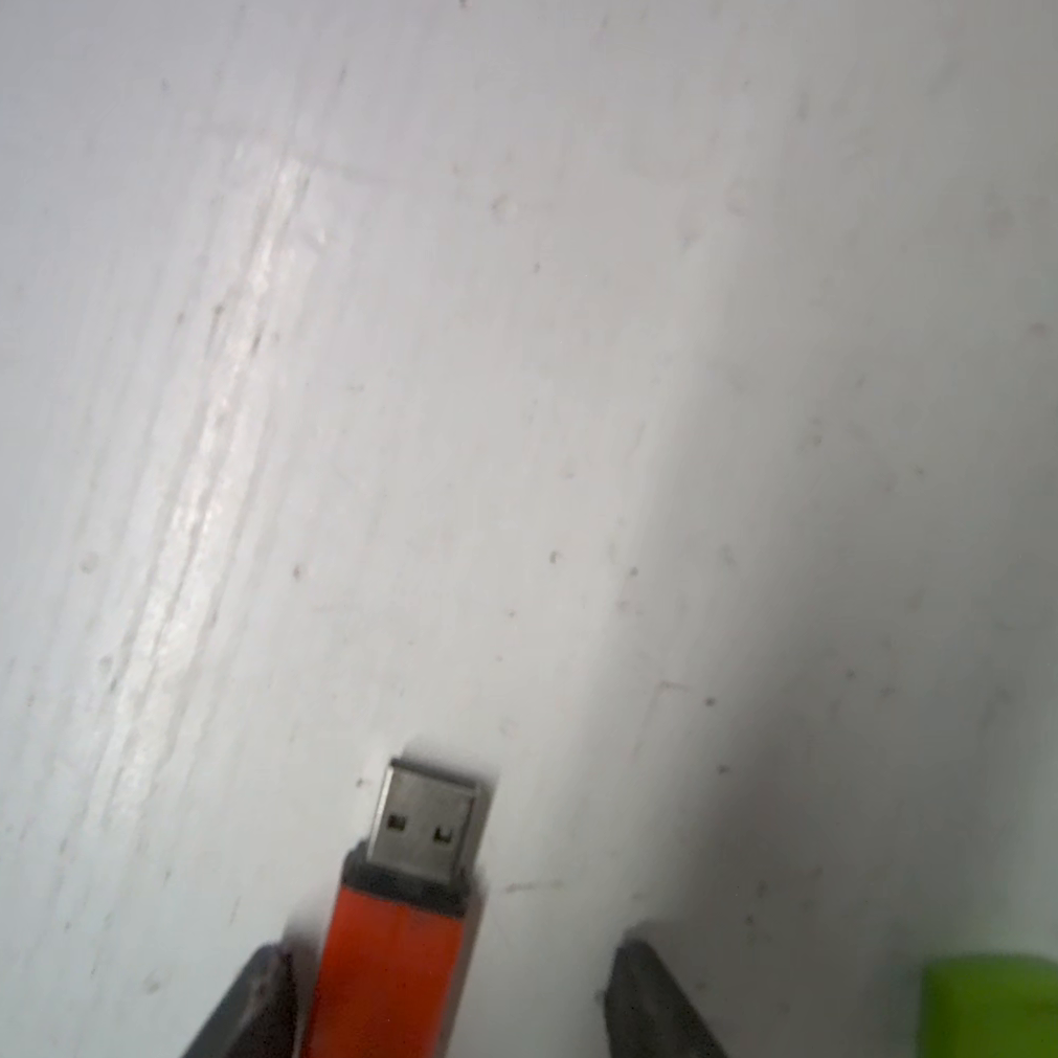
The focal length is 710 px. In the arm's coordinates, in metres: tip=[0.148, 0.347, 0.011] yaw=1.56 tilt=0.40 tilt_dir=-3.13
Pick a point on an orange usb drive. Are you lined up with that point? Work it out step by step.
Orange usb drive: pixel (386, 1028)
Spot straight below the gripper: (452, 985)
Gap right in the picture: about -0.009 m
Gap up in the picture: about -0.003 m
Picture right, in the arm's axes = (cos(yaw), sin(yaw)) = (cos(1.56), sin(1.56)) = (0.011, 1.000)
Picture up, in the arm's axes = (-sin(yaw), cos(yaw)) = (-1.000, 0.011)
Move = gap right * picture right + gap up * picture up = -0.009 * (0.011, 1.000) + (-0.003) * (-1.000, 0.011) = (0.003, -0.009) m
Goal = tip + move = (0.148, 0.347) + (0.003, -0.009) = (0.151, 0.338) m
Length of the move = sqrt(0.003^2 + (-0.009)^2) = 0.009 m
Lined up (within 0.02 m)? 0.009 < 0.02, so yes
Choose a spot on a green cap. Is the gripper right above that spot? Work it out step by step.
Green cap: pixel (1007, 1040)
Spot straight below the gripper: (452, 985)
Gap right in the picture: about 0.069 m
Gap up in the picture: about -0.002 m
Picture right, in the arm's axes = (cos(yaw), sin(yaw)) = (cos(1.56), sin(1.56)) = (0.011, 1.000)
Picture up, in the arm's axes = (-sin(yaw), cos(yaw)) = (-1.000, 0.011)
Move = gap right * picture right + gap up * picture up = 0.069 * (0.011, 1.000) + (-0.002) * (-1.000, 0.011) = (0.003, 0.069) m
Goal = tip + move = (0.148, 0.347) + (0.003, 0.069) = (0.151, 0.416) m
Length of the move = sqrt(0.003^2 + 0.069^2) = 0.069 m
Lined up (within 0.02 m)? 0.069 >= 0.02, so no
